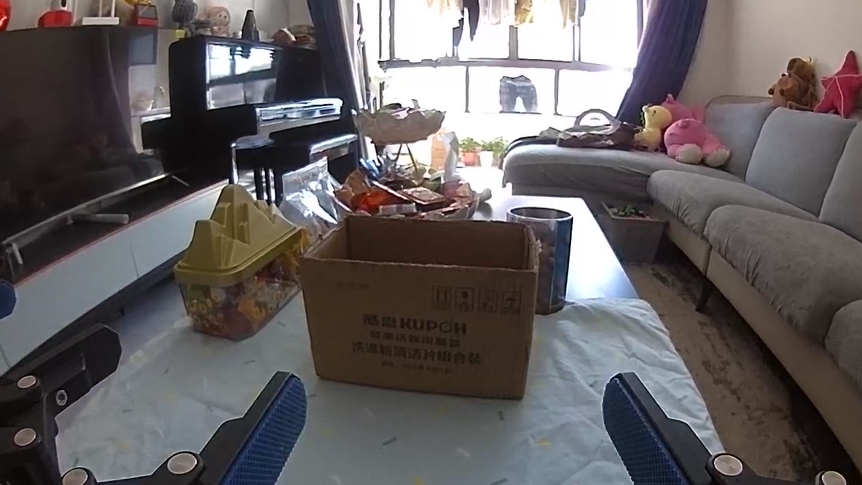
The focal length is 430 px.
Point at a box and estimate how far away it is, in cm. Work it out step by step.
Pixel: (412, 304)
Opposite edges: (305, 298), (532, 312)
Size in pixels = sqrt((532 - 305)^2 + (312 - 298)^2) = 227 px
True size: about 22.5 cm
Depth = focal length * true size / size in pixels = 430 * 22.5 / 227 = 42.6 cm
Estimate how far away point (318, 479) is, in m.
0.32
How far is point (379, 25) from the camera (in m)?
4.00
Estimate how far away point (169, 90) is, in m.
1.63
